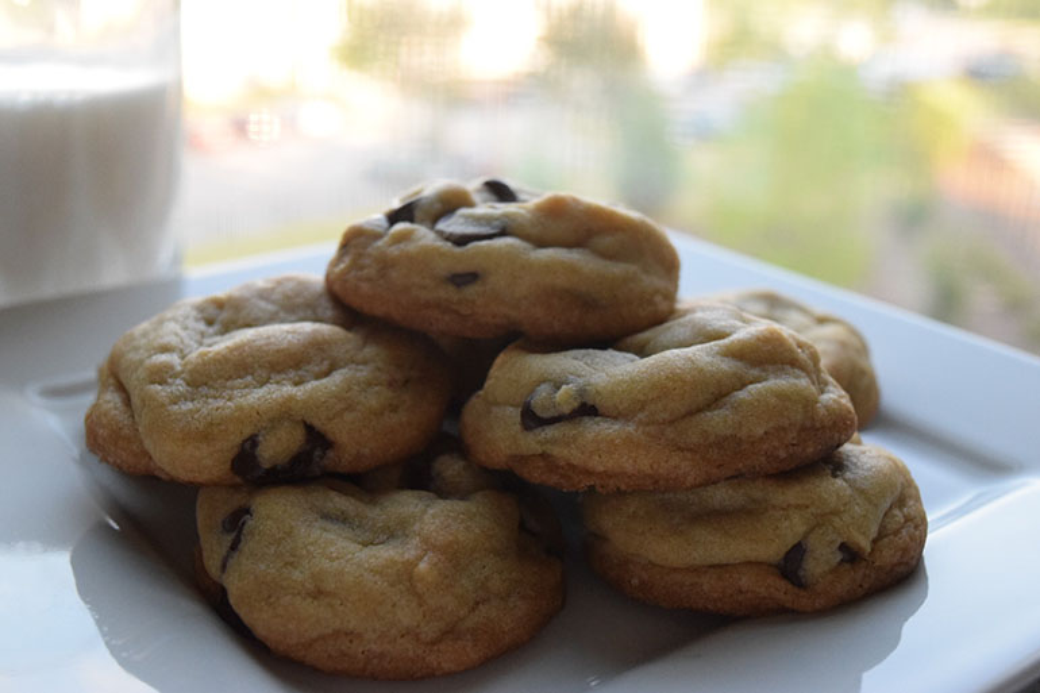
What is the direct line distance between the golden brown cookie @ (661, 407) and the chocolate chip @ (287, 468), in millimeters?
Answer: 66 mm
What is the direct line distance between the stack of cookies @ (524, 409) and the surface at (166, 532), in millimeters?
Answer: 75 mm
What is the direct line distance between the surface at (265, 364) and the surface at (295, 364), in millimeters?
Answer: 5 mm
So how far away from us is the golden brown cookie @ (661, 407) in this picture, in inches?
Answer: 10.2 in
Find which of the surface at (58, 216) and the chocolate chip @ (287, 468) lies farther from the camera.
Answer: the surface at (58, 216)
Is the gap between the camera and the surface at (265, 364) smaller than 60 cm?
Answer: yes
